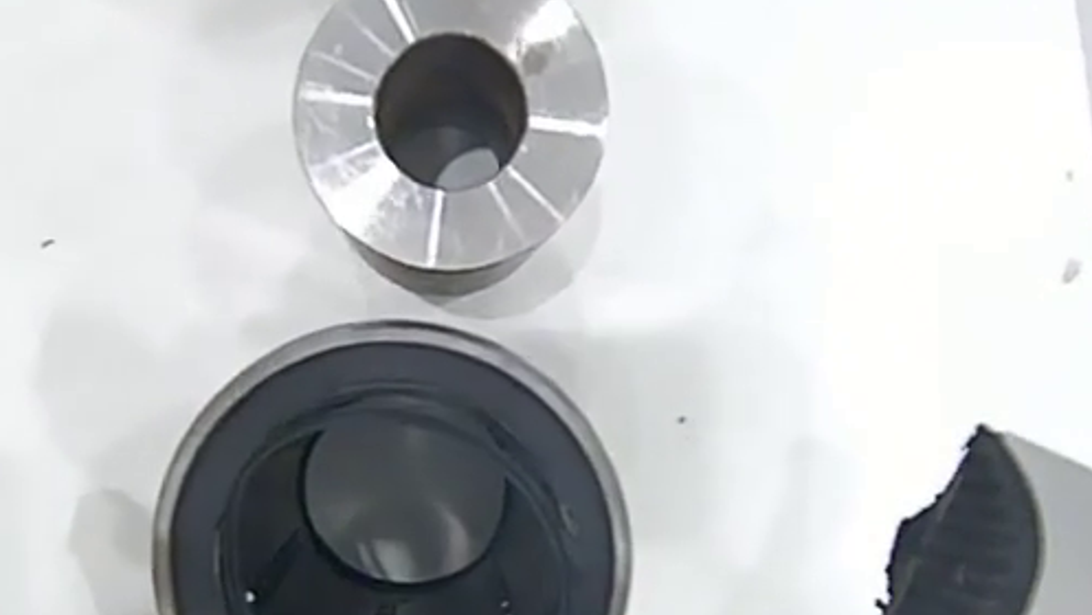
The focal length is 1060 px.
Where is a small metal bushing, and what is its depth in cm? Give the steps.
Location: (447, 91)
Edge pixels: (338, 225), (564, 0)
Span in pixels = √((564 - 338)² + (225 - 0)²) = 319 px
Physical span ≈ 3.7 cm
Distance from the camera = focal length × physical span / span in pixels = 1060 × 3.7 / 319 = 12.3 cm
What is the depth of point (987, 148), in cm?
17.0
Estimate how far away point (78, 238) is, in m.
0.176
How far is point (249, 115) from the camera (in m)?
0.173
